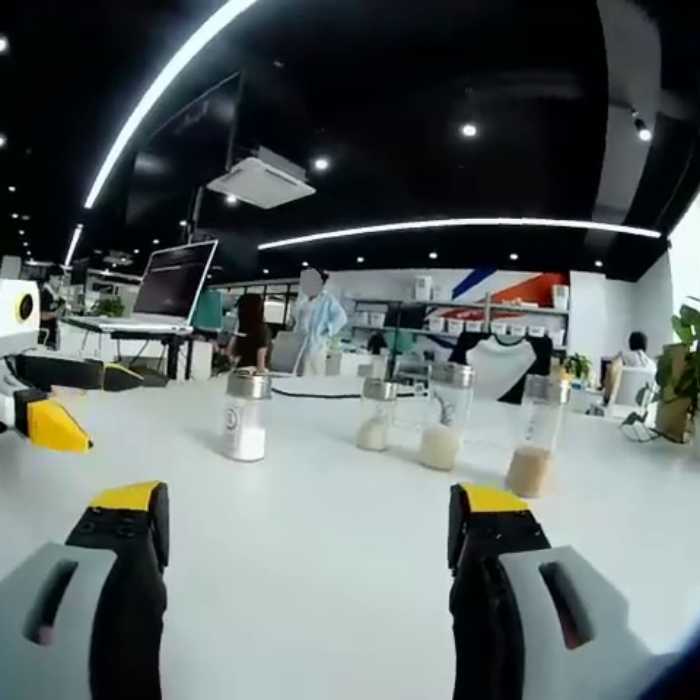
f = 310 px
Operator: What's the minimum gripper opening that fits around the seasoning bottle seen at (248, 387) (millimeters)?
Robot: 37
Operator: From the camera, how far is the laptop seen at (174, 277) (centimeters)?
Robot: 80.3
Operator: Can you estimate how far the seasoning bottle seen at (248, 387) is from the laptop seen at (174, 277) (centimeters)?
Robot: 65.7
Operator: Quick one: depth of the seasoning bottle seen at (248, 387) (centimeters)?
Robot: 28.5
